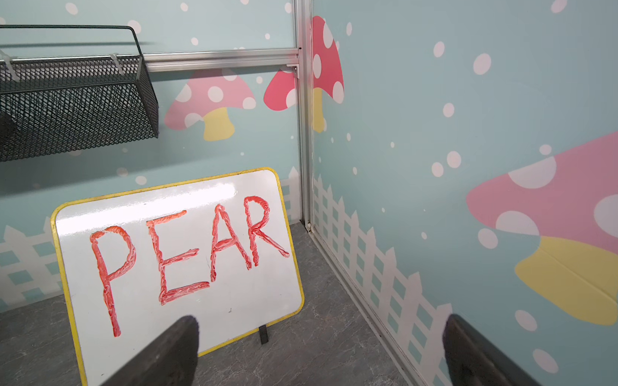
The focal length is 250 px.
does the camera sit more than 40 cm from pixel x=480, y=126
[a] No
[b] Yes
[a]
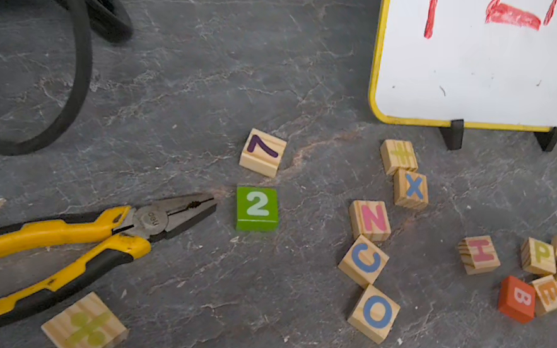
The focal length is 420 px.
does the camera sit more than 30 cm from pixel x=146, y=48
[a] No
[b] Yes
[b]
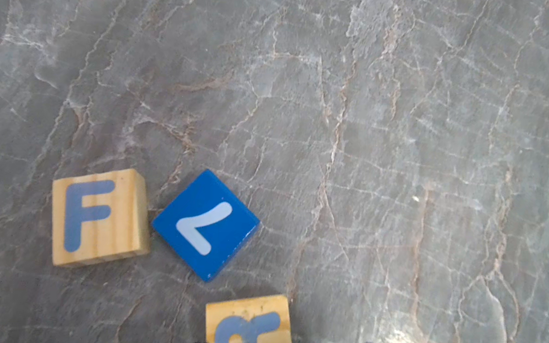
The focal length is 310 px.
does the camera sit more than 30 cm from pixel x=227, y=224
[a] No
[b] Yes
[a]
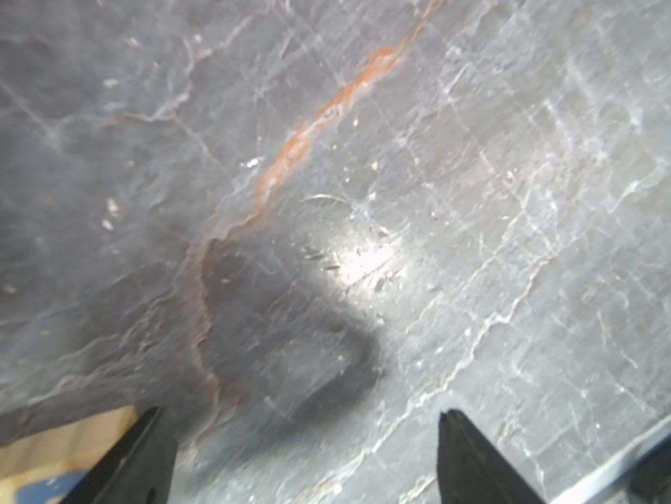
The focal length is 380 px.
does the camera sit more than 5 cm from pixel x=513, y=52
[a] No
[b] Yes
[b]
